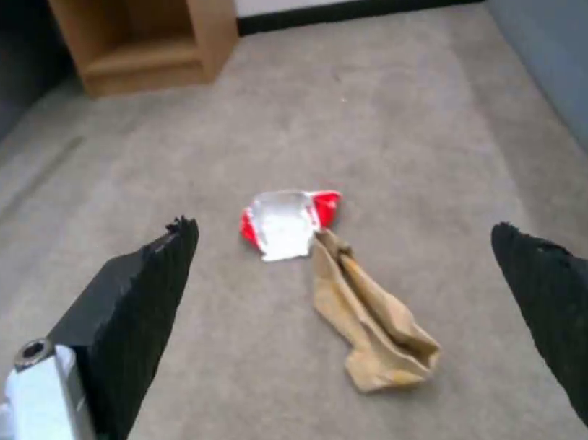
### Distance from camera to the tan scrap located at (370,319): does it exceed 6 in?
yes

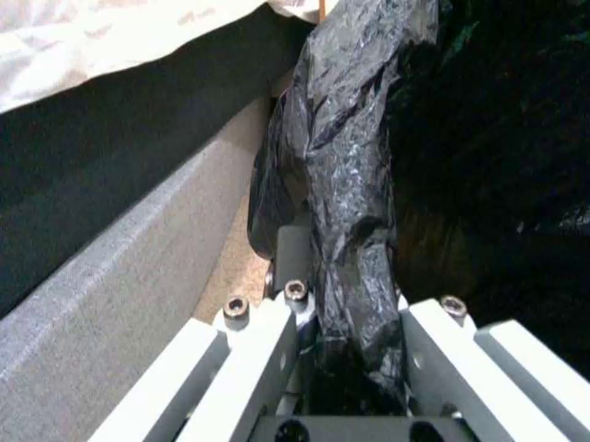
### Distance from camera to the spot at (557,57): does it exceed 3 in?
yes

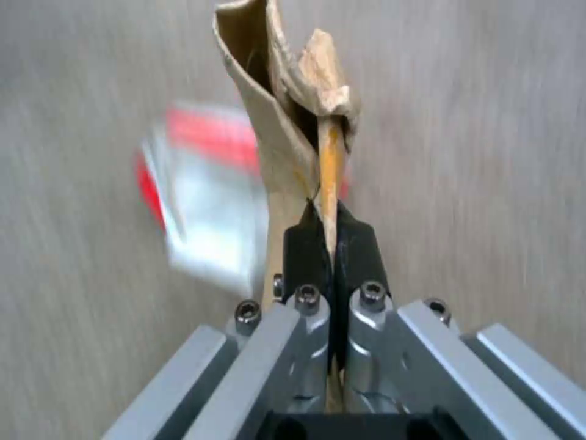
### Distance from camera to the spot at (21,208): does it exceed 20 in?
no

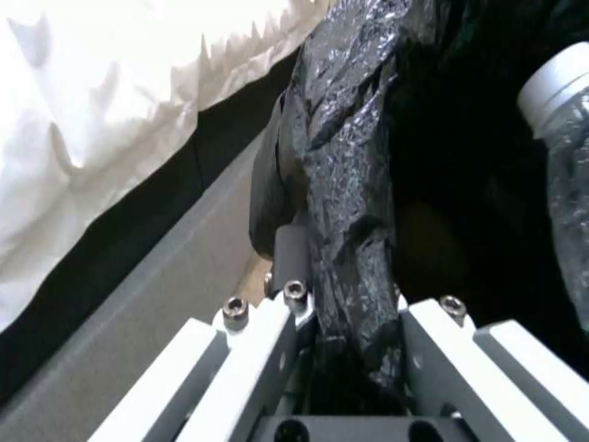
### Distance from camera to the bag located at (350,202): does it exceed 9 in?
no

